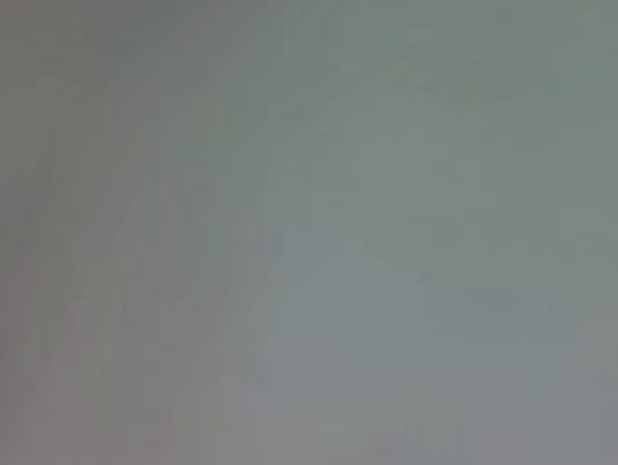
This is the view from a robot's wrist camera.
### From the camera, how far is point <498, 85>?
Approximately 19 inches.

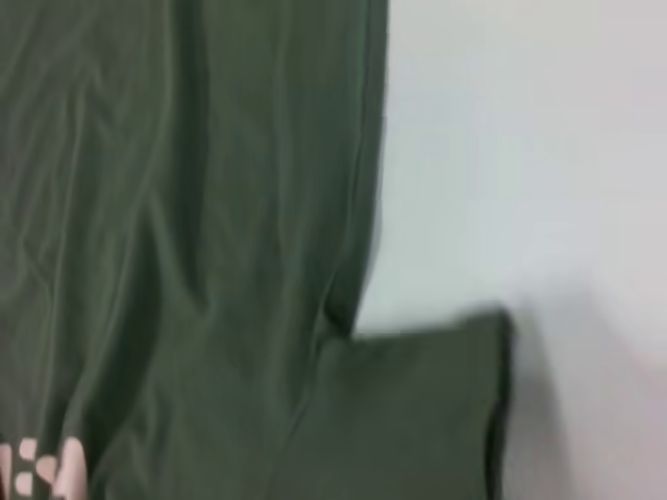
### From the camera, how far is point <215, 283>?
Approximately 13 inches.

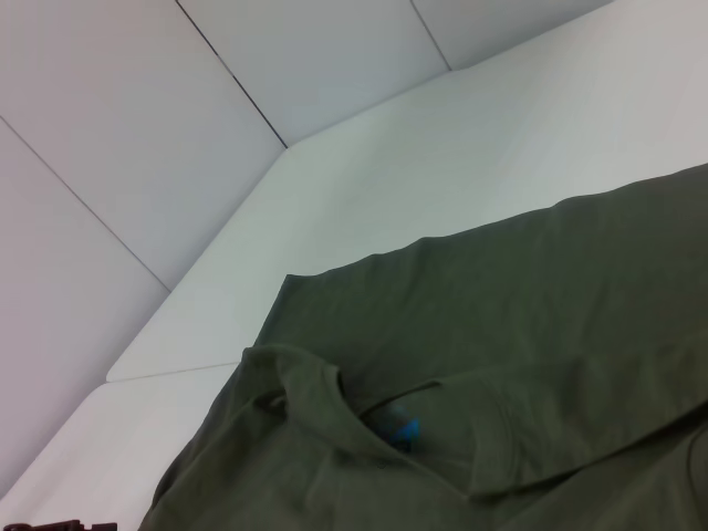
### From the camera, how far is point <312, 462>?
Approximately 21 inches.

